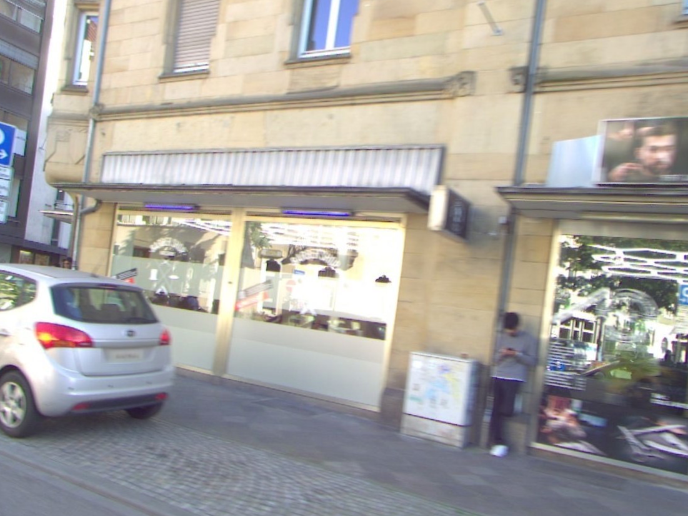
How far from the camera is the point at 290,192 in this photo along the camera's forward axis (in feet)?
27.9

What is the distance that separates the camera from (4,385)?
5.77 metres

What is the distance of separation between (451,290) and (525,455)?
2183mm

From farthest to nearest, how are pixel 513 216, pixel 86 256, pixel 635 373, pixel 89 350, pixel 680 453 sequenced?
pixel 86 256 → pixel 513 216 → pixel 635 373 → pixel 680 453 → pixel 89 350

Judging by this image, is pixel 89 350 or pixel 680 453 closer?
pixel 89 350

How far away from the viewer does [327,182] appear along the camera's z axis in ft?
30.3

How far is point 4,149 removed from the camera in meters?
9.20

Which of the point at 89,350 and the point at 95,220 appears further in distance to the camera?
the point at 95,220

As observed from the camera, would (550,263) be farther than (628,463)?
Yes

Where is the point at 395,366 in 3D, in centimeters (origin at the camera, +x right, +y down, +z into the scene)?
(71, 144, 843)

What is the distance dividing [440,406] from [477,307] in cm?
131

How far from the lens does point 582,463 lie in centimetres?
712

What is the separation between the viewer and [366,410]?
8.55 metres

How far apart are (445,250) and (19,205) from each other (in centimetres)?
2999

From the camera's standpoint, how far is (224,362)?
32.6 ft

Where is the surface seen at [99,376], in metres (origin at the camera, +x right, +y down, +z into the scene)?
(-2.40, 1.12, 5.90)

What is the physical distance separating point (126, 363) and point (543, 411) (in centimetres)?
486

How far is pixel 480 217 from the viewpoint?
809 cm

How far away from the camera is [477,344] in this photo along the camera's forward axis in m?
7.87

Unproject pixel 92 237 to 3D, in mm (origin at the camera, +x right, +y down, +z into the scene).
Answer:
(-4863, -371, 11865)

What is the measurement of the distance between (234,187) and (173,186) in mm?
934

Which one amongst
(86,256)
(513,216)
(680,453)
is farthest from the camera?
(86,256)

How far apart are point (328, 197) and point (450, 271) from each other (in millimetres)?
1864
